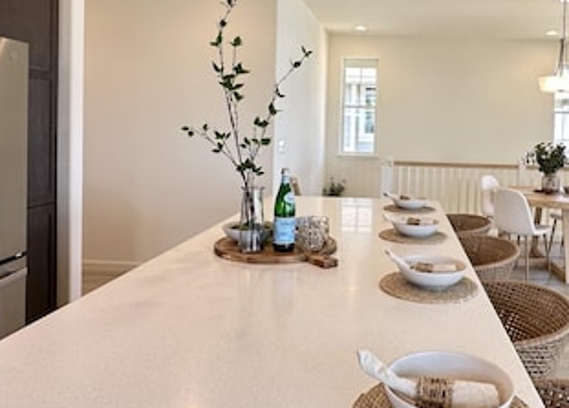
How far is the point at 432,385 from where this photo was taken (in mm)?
888

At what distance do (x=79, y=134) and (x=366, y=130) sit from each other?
492 centimetres

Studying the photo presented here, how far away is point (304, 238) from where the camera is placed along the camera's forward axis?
1.87 metres

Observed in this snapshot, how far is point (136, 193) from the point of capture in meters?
4.64

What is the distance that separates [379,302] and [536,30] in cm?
612

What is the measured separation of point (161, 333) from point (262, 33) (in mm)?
3372

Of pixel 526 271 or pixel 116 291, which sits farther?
pixel 526 271

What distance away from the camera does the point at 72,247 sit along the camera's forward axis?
11.4 feet

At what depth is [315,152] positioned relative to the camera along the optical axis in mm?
6805

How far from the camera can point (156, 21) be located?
4403mm

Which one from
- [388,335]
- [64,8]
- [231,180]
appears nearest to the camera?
[388,335]

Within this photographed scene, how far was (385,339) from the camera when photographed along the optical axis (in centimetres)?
117

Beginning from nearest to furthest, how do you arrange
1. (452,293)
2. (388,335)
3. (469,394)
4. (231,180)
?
(469,394) < (388,335) < (452,293) < (231,180)

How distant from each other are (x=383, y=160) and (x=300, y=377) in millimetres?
6308

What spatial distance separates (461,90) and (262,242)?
6178 millimetres

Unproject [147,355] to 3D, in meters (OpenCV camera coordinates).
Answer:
(-0.25, 0.28, 1.17)

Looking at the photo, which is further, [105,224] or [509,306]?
[105,224]

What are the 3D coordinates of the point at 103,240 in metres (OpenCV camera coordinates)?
(-1.38, 0.25, 4.75)

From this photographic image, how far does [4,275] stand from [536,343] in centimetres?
241

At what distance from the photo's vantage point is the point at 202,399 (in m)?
0.99

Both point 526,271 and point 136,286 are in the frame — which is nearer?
point 136,286

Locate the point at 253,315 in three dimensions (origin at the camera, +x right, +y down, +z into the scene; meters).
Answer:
(-0.06, 0.25, 1.35)

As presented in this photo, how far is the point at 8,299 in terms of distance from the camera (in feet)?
9.30
